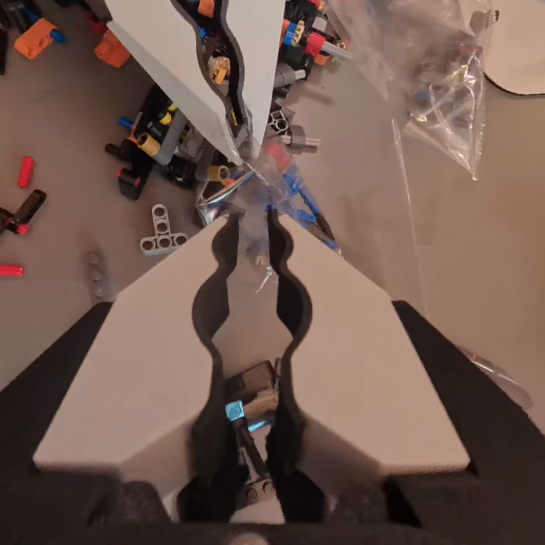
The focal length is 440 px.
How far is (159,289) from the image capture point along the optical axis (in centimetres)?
9.7

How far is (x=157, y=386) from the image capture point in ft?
0.245

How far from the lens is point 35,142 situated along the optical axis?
0.690 ft

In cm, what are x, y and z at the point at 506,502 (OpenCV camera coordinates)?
(3.2, 3.1, 6.2)

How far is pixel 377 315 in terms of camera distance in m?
0.093

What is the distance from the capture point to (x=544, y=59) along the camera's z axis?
0.986 ft

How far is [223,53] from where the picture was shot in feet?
0.754

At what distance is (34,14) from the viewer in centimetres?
22.1

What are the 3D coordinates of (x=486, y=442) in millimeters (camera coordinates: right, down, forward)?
(33, 26, 69)

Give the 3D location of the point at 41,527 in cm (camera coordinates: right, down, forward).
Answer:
(-3.0, 3.3, 5.6)

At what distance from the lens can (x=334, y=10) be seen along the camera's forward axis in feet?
0.806

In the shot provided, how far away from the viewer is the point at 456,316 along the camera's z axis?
0.246 m
